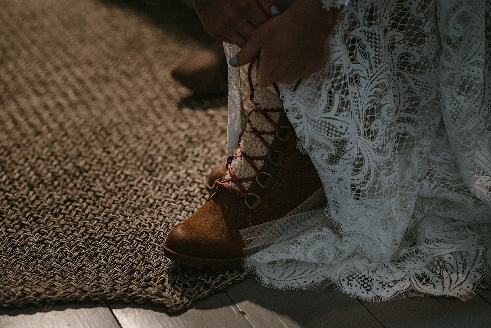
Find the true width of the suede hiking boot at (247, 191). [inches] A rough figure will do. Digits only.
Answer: 5
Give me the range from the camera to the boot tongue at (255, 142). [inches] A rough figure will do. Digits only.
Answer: 42
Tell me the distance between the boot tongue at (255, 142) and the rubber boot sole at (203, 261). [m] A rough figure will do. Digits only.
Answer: 0.21
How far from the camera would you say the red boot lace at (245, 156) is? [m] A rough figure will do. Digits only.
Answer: 1.07
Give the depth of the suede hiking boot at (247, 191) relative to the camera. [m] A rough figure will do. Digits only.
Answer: 1.07
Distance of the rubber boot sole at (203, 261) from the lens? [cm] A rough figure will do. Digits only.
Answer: 103
